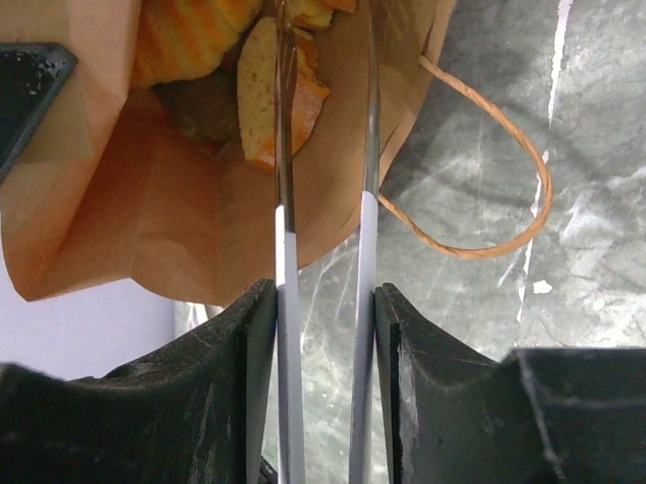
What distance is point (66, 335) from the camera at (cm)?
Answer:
58.6 cm
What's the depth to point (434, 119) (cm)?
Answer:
24.4 cm
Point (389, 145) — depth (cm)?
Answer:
21.1 cm
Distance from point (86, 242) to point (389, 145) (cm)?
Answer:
18.3 cm
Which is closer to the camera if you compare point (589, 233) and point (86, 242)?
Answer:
point (589, 233)
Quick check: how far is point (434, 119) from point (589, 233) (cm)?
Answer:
10.4 cm
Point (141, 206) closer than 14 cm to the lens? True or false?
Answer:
false
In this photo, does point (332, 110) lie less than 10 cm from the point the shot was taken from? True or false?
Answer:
false
